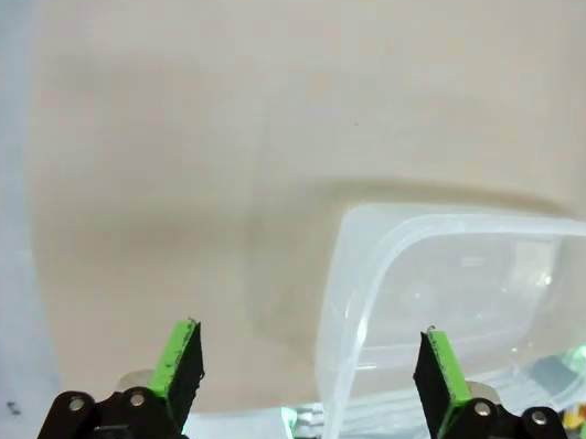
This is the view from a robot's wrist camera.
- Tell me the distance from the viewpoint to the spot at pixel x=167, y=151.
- 25.6 cm.
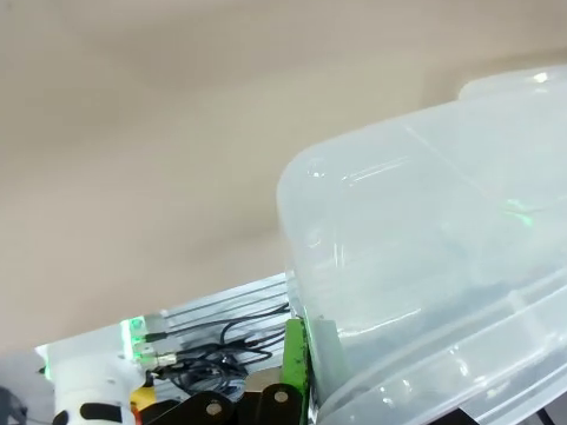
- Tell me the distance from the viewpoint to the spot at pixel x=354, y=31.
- 30.0 cm.
